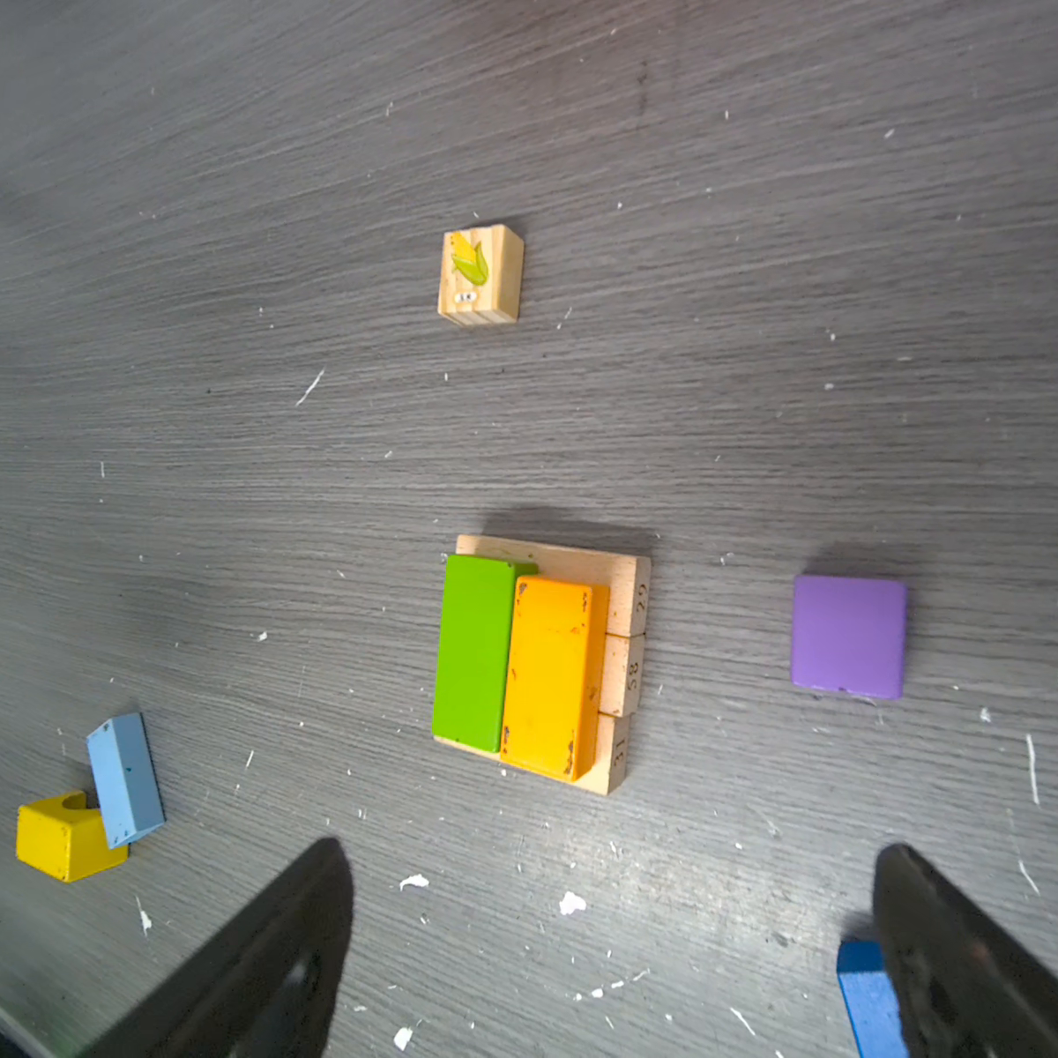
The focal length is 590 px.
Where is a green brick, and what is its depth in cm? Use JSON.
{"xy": [474, 650], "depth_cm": 20.5}
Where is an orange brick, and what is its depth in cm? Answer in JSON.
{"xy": [547, 679], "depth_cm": 19.2}
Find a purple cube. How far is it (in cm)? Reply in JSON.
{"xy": [850, 637], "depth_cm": 16.5}
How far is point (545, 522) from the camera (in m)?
0.227
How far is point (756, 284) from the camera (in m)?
0.196
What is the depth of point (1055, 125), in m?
0.162
